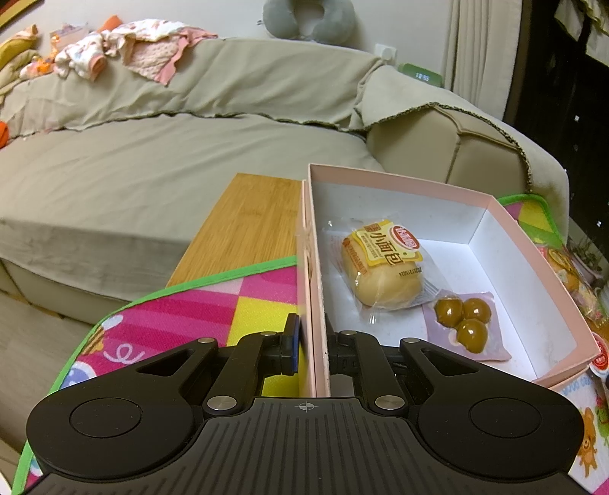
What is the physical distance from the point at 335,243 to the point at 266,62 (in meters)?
0.800

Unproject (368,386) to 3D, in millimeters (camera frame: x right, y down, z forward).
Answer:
(16, 34, 66)

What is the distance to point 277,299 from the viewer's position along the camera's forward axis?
0.663ft

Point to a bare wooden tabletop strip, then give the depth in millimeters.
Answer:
(247, 221), 286 millimeters

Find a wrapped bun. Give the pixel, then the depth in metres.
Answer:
(381, 267), 0.190 metres

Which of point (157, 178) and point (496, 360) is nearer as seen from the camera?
point (496, 360)

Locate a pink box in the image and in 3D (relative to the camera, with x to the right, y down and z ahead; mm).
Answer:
(525, 248), at (183, -3, 185)

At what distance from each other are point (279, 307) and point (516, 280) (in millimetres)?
199

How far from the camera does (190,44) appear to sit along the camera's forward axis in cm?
69.2

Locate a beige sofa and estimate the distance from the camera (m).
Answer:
(152, 152), 0.549 m

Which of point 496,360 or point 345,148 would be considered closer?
point 496,360

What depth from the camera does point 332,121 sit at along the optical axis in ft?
2.739

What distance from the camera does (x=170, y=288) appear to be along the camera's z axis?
0.648ft

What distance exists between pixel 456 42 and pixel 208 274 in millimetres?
1009

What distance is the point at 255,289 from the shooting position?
207 millimetres

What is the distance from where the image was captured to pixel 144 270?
1.424 feet

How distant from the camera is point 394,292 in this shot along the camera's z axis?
18.9cm

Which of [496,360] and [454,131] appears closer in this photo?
[496,360]

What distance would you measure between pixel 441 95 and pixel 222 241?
46.6cm

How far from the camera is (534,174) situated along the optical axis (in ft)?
1.026

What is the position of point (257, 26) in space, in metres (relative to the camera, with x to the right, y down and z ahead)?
(-0.174, -0.810, 0.779)
